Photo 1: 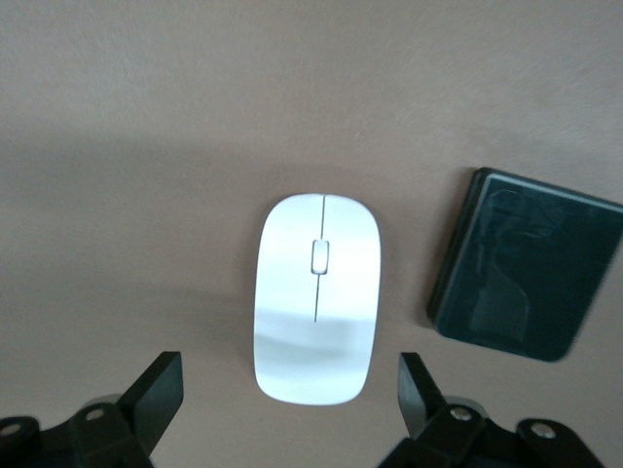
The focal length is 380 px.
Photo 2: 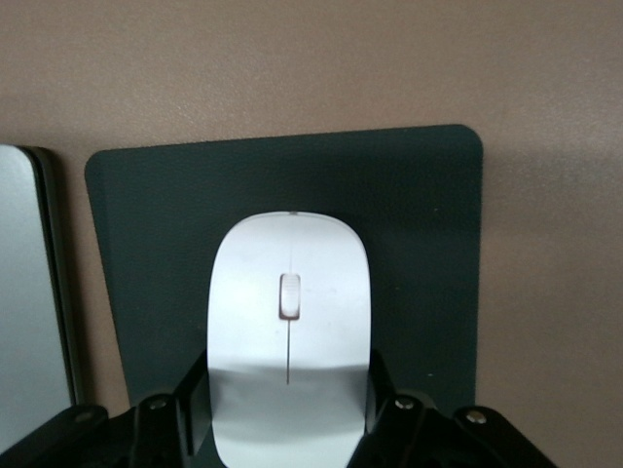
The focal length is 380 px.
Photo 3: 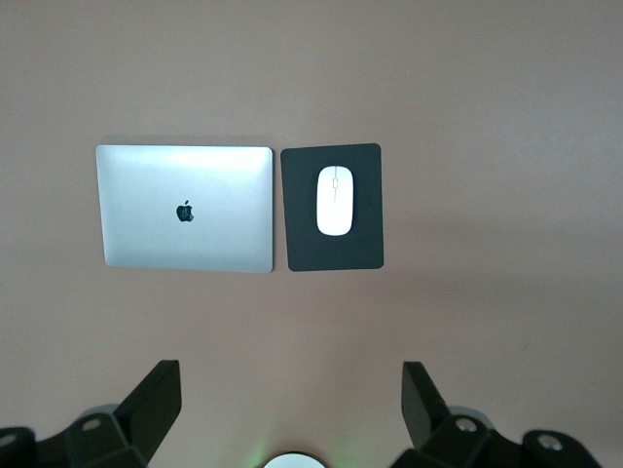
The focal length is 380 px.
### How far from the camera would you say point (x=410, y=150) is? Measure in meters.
0.606 meters.

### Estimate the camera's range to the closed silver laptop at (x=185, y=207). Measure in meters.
0.642 meters.

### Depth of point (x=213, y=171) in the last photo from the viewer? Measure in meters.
0.626 meters.

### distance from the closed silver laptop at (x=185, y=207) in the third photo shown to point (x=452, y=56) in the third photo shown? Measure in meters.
0.492 meters.

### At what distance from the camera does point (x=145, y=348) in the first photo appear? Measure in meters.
0.198 meters.

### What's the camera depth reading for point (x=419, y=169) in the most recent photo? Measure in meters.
0.610 meters.

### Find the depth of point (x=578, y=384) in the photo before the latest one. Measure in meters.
0.166 meters.

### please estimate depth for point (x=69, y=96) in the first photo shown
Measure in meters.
0.171 meters.

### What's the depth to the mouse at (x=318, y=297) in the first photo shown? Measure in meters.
0.164 meters.

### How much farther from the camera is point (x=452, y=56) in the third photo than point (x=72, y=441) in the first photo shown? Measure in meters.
0.478 meters.

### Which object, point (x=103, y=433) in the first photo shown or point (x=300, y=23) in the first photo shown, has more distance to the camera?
Point (x=300, y=23) in the first photo shown.

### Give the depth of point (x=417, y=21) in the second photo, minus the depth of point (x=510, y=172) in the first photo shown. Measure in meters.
-0.037 meters.

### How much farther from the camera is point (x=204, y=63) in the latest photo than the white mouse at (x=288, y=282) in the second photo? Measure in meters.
0.476 meters.

